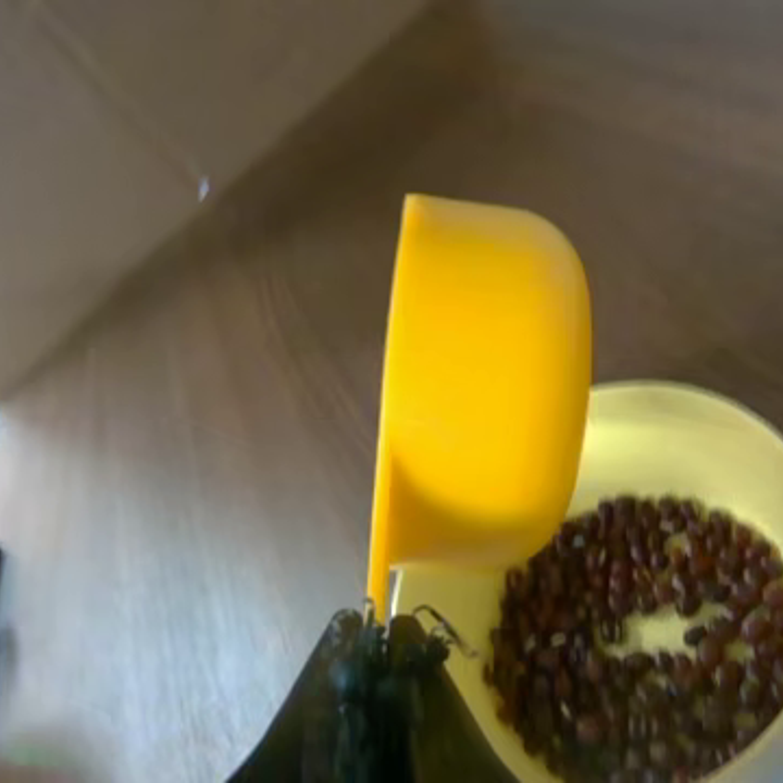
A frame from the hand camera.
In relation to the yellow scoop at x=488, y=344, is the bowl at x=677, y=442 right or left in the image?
right

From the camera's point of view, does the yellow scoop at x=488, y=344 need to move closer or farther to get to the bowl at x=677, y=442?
farther

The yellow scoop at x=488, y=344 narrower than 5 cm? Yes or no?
yes

